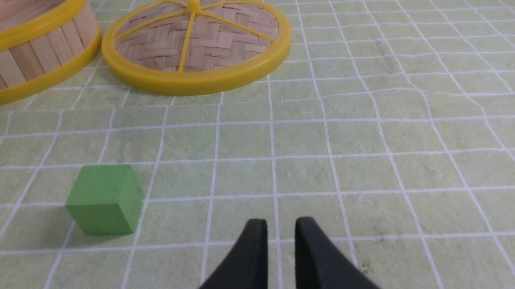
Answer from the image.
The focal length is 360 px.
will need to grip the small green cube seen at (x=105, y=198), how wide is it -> About 5.0 centimetres.
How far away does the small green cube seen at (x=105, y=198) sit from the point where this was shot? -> About 23.1 centimetres.
